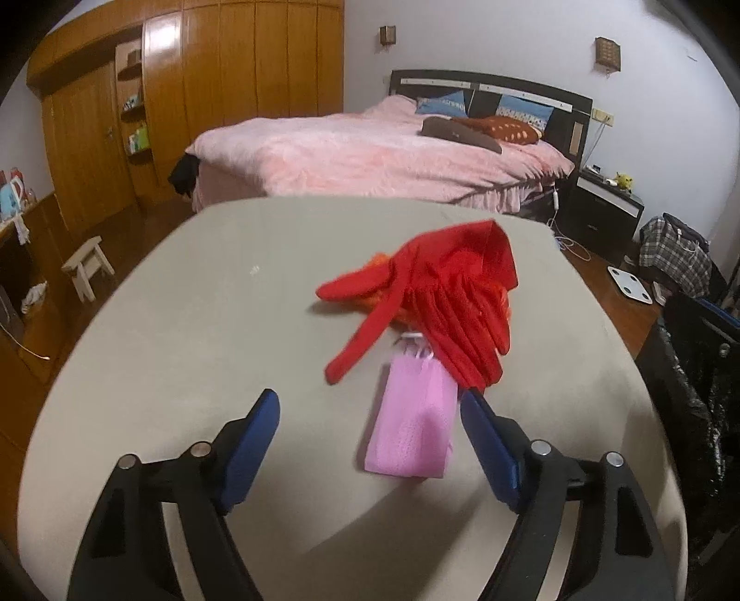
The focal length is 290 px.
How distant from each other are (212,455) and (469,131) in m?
1.199

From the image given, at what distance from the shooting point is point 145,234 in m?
1.554

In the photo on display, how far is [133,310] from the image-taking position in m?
0.220

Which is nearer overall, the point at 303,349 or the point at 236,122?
the point at 303,349

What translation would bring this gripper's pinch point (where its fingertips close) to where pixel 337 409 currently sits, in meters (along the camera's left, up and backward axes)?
(0.019, -0.021, -0.031)

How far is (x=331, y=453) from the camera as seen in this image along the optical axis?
0.141 meters

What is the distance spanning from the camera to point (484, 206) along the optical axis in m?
0.864

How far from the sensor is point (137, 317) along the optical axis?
21.3 cm

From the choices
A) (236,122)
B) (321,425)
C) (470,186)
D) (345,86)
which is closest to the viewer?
(321,425)

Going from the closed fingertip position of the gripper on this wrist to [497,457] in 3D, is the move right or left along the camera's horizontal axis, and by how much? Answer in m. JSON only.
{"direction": "right", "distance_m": 0.040}

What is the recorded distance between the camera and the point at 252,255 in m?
0.285

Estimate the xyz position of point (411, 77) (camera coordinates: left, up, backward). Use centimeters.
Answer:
(-39.6, 226.7, -196.9)

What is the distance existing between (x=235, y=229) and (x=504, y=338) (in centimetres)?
34.1

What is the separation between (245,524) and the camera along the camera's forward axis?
0.106 meters

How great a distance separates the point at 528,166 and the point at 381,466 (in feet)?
4.244

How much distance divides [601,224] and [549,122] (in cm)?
80.0

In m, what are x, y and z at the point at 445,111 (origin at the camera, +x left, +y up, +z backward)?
(-0.578, 1.566, -1.704)

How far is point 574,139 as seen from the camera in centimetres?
130.3

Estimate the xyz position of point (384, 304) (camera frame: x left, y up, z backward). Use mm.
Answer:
(-10, 7, -190)

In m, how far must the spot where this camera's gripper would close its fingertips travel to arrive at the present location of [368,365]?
0.055

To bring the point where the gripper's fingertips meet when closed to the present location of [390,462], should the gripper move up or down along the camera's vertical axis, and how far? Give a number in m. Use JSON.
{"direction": "down", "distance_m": 0.037}

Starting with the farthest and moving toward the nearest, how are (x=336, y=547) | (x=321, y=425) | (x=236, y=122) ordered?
(x=236, y=122) > (x=321, y=425) > (x=336, y=547)

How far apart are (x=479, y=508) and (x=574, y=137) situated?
225.4cm

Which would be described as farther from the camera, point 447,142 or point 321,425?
point 447,142

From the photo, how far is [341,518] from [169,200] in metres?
2.986

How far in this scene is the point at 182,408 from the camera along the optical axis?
152 millimetres

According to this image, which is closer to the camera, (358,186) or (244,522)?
(244,522)
